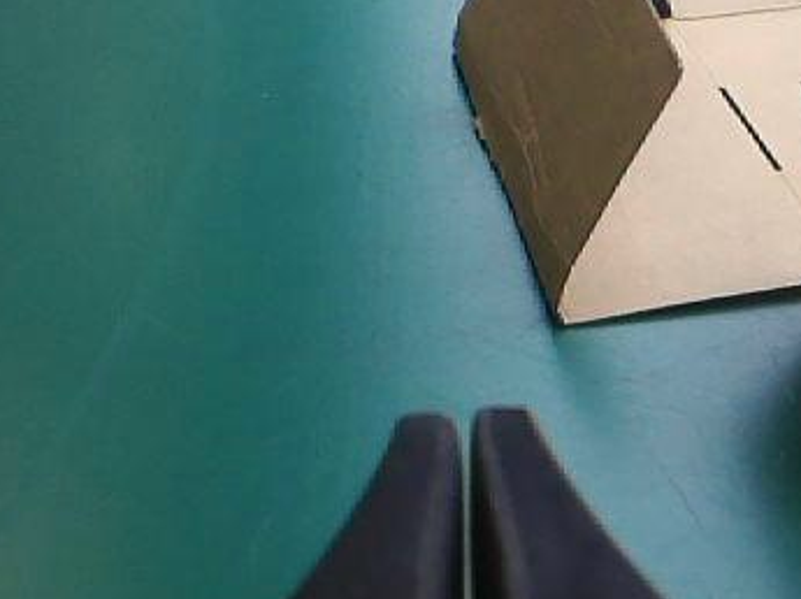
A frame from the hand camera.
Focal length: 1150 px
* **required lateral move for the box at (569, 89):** right
